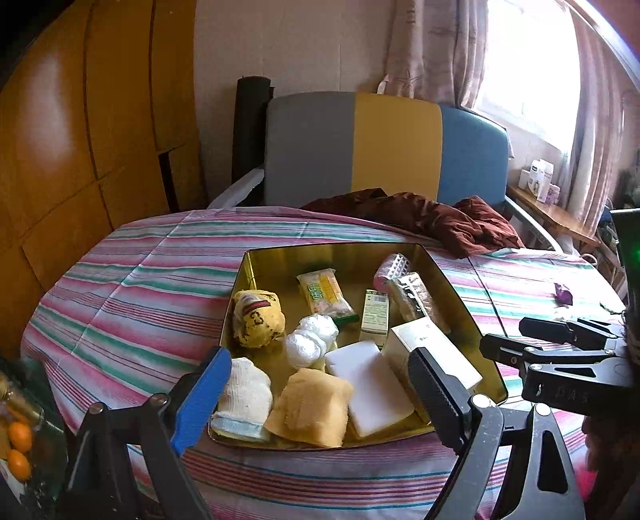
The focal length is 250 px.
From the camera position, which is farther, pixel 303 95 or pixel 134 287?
pixel 303 95

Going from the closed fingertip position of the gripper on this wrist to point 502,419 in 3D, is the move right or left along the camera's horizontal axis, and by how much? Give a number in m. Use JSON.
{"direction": "right", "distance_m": 0.062}

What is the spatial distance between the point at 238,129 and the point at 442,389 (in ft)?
4.091

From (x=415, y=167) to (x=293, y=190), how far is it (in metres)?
0.534

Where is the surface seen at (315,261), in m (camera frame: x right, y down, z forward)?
(-0.004, -0.027, 0.381)

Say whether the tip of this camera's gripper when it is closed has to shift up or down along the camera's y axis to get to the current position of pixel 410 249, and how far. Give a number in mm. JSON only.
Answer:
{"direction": "up", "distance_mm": 83}

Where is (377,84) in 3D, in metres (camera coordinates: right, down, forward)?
(0.293, -0.973, 0.911)

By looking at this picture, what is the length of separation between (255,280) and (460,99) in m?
1.217

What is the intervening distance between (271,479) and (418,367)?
176 millimetres

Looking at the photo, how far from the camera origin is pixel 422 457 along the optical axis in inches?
6.77

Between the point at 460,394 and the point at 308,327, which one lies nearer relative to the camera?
the point at 460,394

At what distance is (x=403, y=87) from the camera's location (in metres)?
0.860

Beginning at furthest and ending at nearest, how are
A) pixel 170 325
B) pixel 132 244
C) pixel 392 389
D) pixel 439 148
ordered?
pixel 439 148 > pixel 132 244 > pixel 170 325 > pixel 392 389

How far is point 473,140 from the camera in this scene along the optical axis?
0.794m

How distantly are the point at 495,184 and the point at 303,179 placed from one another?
889 millimetres

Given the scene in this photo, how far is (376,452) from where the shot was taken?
0.600 ft

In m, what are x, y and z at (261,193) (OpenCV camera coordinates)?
(-0.259, -0.388, 1.046)

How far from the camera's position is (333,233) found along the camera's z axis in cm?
49.5

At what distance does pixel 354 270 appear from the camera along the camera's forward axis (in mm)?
393

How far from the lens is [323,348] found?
9.89 inches

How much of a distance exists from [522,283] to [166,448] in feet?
1.917

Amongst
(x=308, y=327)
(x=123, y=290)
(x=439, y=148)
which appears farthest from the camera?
(x=439, y=148)

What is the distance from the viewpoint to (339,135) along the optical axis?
881 millimetres

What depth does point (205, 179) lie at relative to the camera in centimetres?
131.6

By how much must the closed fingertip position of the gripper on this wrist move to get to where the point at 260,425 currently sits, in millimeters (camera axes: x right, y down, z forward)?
(-48, 86, 43)

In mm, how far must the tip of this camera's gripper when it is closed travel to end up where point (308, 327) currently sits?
130

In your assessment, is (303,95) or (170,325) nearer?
(170,325)
